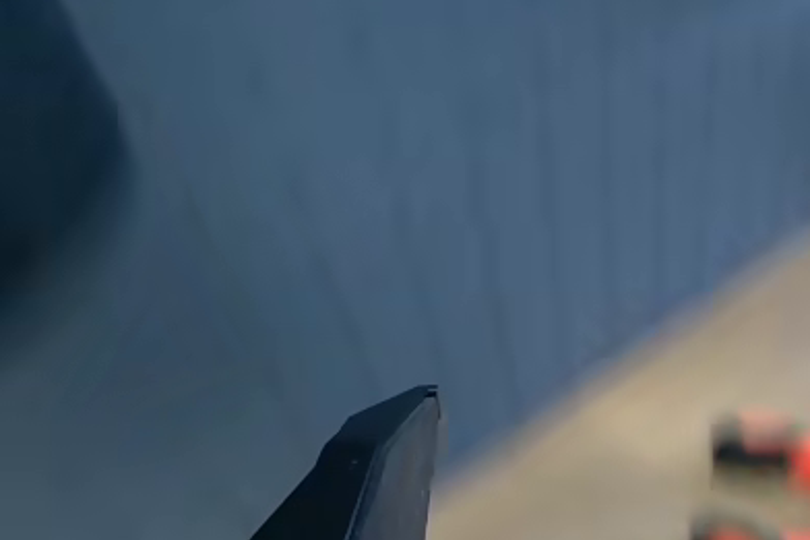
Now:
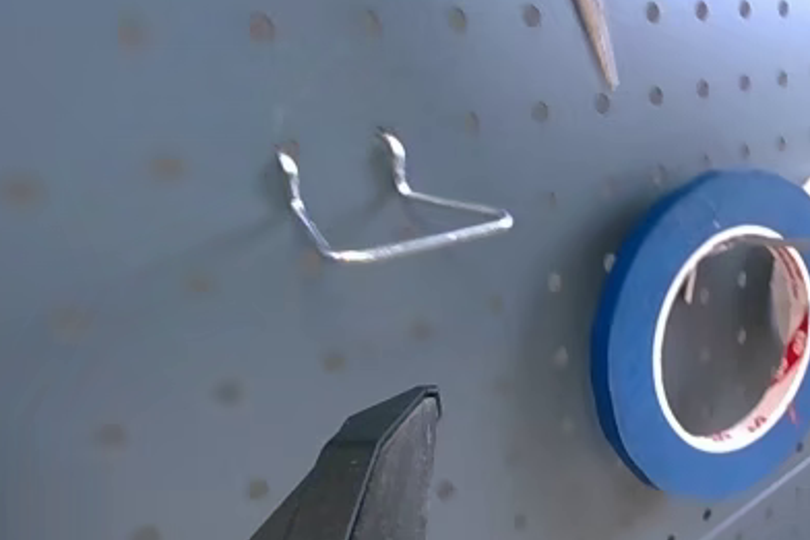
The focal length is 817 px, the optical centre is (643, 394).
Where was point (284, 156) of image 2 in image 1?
out of view
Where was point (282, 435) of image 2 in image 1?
out of view
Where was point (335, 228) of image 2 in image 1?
out of view
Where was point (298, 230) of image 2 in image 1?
out of view
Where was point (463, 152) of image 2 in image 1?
out of view
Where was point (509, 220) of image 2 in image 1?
out of view
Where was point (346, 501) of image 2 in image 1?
on the gripper
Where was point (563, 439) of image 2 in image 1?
out of view
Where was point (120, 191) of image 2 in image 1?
out of view
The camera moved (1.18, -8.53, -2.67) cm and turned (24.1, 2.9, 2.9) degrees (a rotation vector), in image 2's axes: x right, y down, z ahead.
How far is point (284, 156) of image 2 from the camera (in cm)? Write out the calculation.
In image 1: out of view, so can't triangulate
Depth by eye ≈ 18.8 cm
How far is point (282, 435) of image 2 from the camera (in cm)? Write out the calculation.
In image 1: out of view, so can't triangulate
Depth by eye ≈ 20.3 cm
